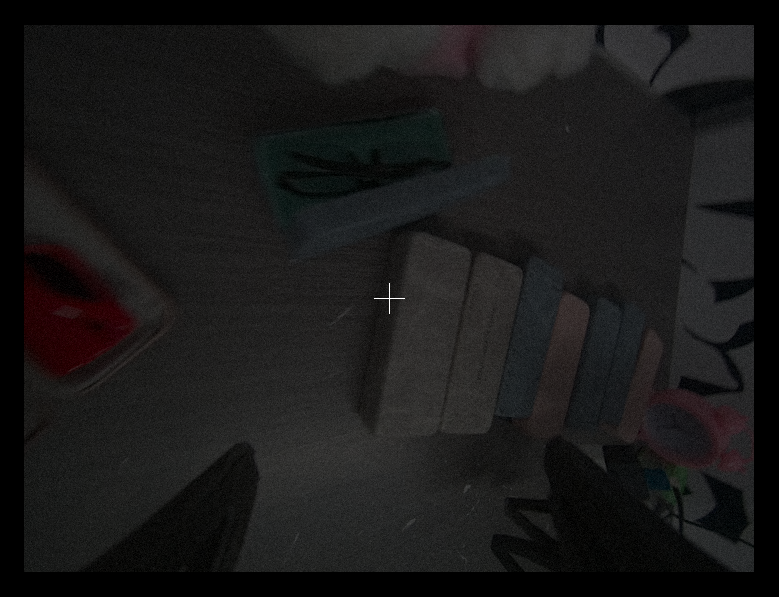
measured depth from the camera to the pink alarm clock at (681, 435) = 484 mm
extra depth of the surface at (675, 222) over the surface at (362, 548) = 261 mm
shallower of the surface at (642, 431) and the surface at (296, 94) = The surface at (296, 94)
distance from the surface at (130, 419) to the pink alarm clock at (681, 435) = 704 mm
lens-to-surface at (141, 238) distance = 189 mm
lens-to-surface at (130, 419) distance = 197 mm
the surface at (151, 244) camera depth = 192 mm
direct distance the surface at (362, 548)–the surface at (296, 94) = 363 mm
